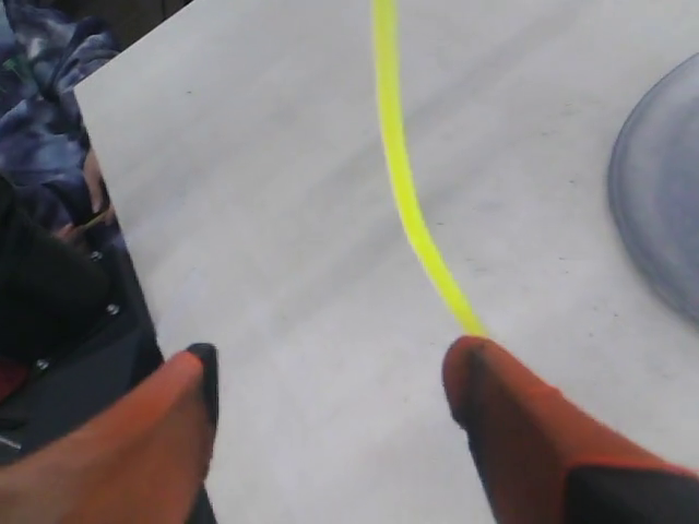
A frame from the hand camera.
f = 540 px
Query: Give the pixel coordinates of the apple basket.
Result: I can't spot any apple basket.
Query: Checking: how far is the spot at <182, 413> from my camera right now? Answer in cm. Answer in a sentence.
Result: The camera sees the spot at <182, 413> at a depth of 9.4 centimetres.
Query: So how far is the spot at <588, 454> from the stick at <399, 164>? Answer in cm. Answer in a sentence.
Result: The distance of the spot at <588, 454> from the stick at <399, 164> is about 38.7 centimetres.
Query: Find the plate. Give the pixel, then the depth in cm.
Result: <666, 209>, 33.0 centimetres
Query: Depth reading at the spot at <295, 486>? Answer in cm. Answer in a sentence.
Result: The camera's distance to the spot at <295, 486> comes out to 33.2 centimetres.
